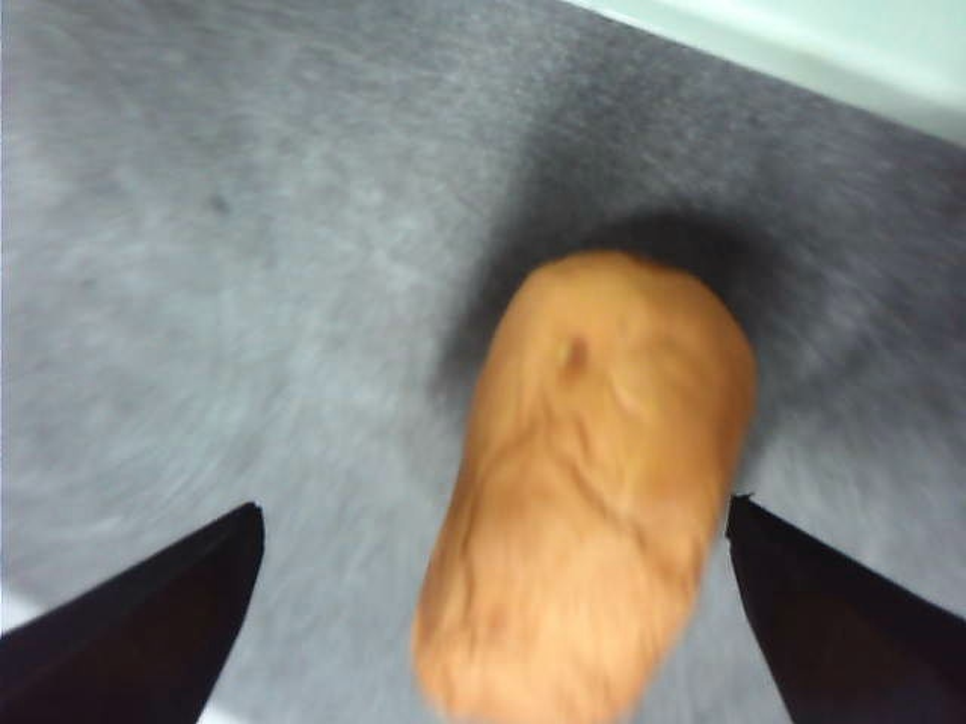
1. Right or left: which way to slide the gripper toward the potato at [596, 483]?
Right.
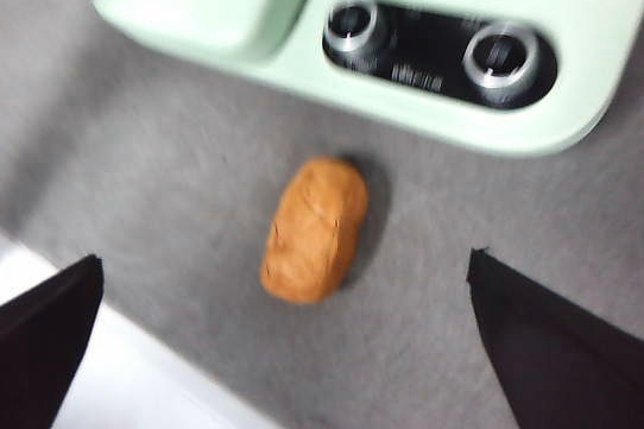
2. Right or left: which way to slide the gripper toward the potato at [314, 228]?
Right.
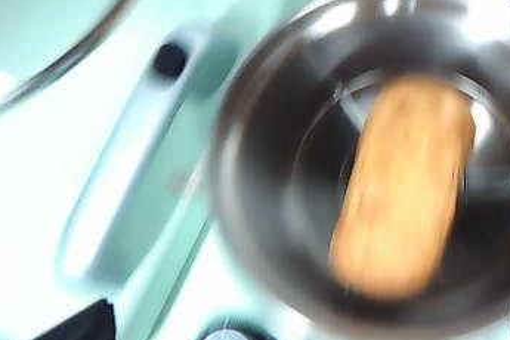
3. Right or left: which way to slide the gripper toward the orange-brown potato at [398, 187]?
Right.
